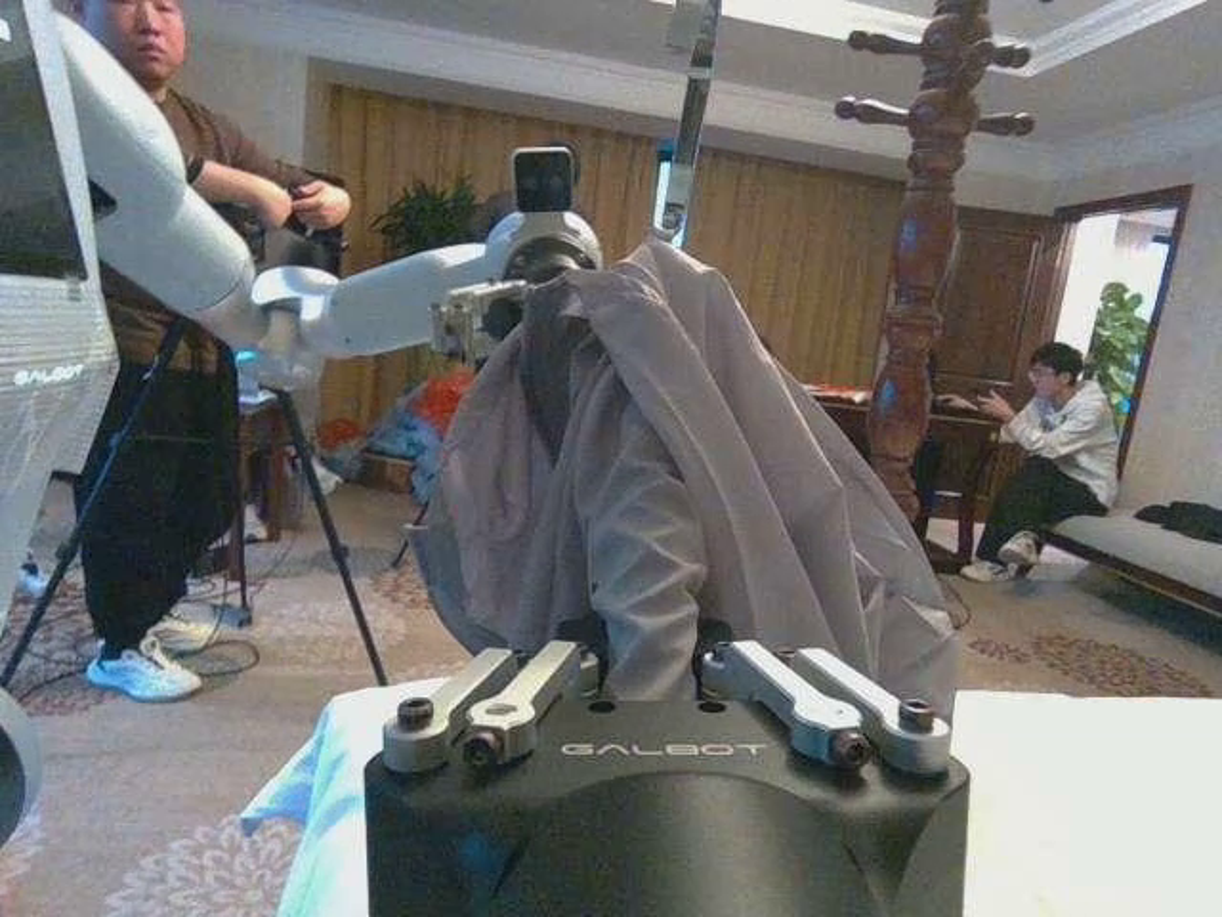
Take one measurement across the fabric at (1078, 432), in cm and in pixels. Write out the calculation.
True size ~ 40.9 cm
Endpoints: (1057, 466), (1103, 393)
Size in pixels = sqrt((1103 - 1057)**2 + (466 - 393)**2) = 86 px
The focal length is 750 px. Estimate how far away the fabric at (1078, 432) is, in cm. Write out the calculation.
Distance = focal length * true size / size in pixels = 750 * 40.9 / 86 = 356.7 cm
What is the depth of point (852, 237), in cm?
529.4
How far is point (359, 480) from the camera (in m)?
4.198
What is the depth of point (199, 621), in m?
2.237
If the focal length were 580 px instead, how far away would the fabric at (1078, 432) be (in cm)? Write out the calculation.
Distance = focal length * true size / size in pixels = 580 * 40.9 / 86 = 275.8 cm
